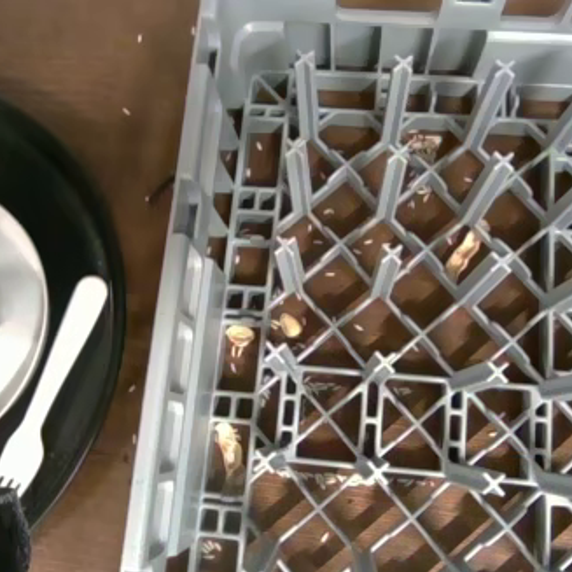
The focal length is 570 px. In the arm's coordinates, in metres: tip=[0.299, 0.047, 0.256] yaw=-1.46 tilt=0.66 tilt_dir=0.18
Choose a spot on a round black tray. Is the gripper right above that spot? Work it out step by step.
Round black tray: at (28, 174)
Spot straight below the gripper: (319, 467)
Gap right in the image ≈ -0.205 m
Gap up in the image ≈ 0.199 m
Image right, in the arm's axes = (cos(yaw), sin(yaw)) = (cos(-1.46), sin(-1.46)) = (0.111, -0.994)
Image up, in the arm's axes = (-sin(yaw), cos(yaw)) = (0.994, 0.111)
Move = gap right × image right + gap up × image up = -0.205 × (0.111, -0.994) + 0.199 × (0.994, 0.111) = (0.175, 0.226) m
Target = tip + move = (0.299, 0.047) + (0.175, 0.226) = (0.474, 0.273) m
Length of the move = √(0.175² + 0.226²) = 0.286 m
Lined up (within 0.02 m)? 0.286 ≥ 0.02, so no
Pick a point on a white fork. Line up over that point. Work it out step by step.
White fork: at (21, 460)
Spot straight below the gripper: (319, 467)
Gap right in the image ≈ -0.186 m
Gap up in the image ≈ 0.002 m
Image right, in the arm's axes = (cos(yaw), sin(yaw)) = (cos(-1.46), sin(-1.46)) = (0.111, -0.994)
Image up, in the arm's axes = (-sin(yaw), cos(yaw)) = (0.994, 0.111)
Move = gap right × image right + gap up × image up = -0.186 × (0.111, -0.994) + 0.002 × (0.994, 0.111) = (-0.019, 0.185) m
Target = tip + move = (0.299, 0.047) + (-0.019, 0.185) = (0.280, 0.232) m
Length of the move = √((-0.019)² + 0.185²) = 0.186 m
Lined up before the move (within 0.02 m)? 0.186 ≥ 0.02, so no
